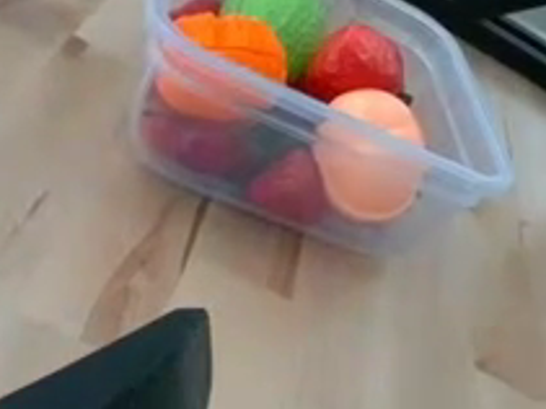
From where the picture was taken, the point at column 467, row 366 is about 34.0 centimetres away.
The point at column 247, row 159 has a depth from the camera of 33.3 centimetres.
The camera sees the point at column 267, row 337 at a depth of 30.2 centimetres.
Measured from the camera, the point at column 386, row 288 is 35.3 centimetres away.
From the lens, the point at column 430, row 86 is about 43.3 centimetres away.
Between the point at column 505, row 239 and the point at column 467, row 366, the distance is 10.8 centimetres.
